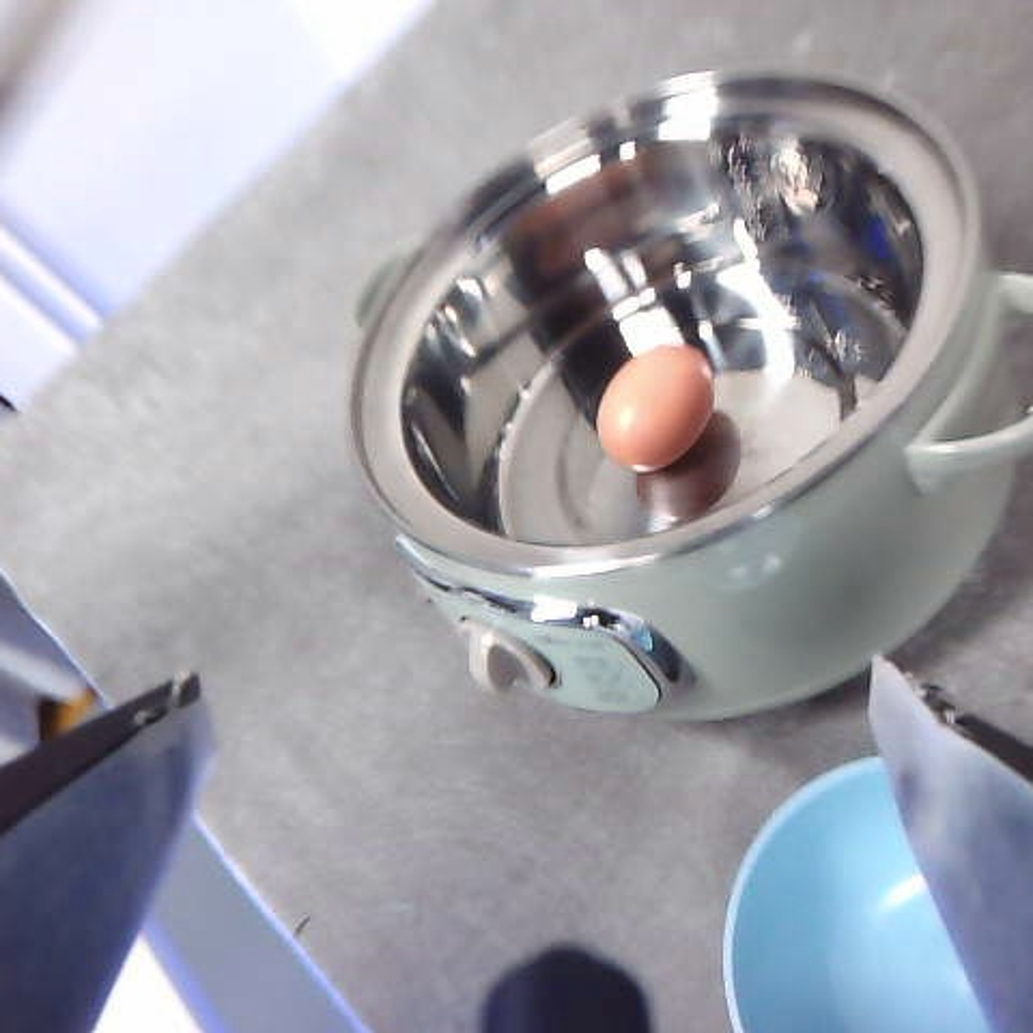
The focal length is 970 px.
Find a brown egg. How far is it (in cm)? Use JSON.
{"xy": [659, 397], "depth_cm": 38.6}
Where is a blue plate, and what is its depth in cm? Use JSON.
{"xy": [838, 945], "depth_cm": 31.7}
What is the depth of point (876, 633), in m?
0.338
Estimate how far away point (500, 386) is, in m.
0.435
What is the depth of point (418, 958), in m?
0.391
